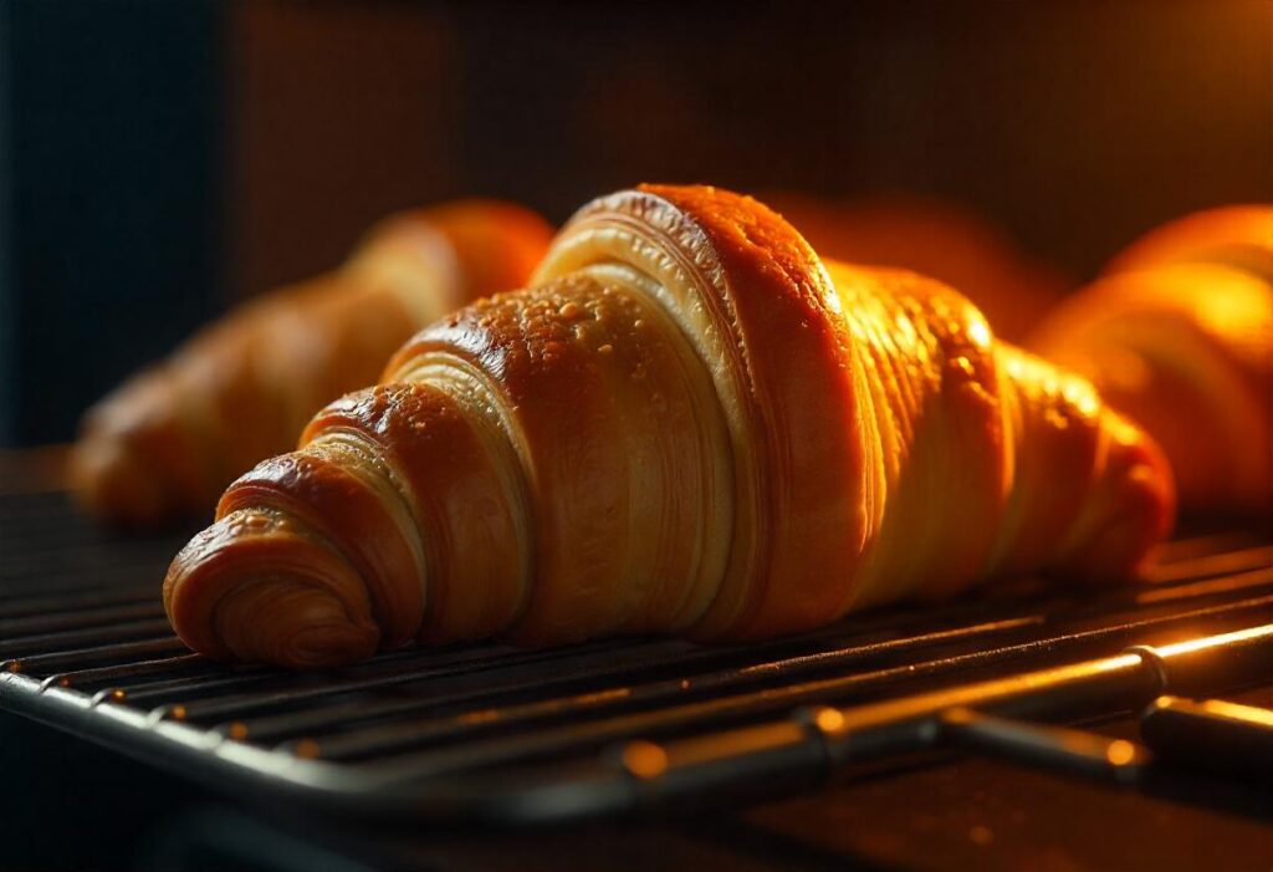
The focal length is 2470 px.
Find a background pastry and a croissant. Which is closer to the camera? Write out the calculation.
Background pastry: pixel (287, 361), depth ≈ 46.5 cm
Croissant: pixel (668, 454), depth ≈ 30.3 cm
Compare the depths: 30.3 < 46.5
Answer: croissant
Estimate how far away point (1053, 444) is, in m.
0.343
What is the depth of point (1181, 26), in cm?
52.6
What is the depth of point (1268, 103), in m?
0.509
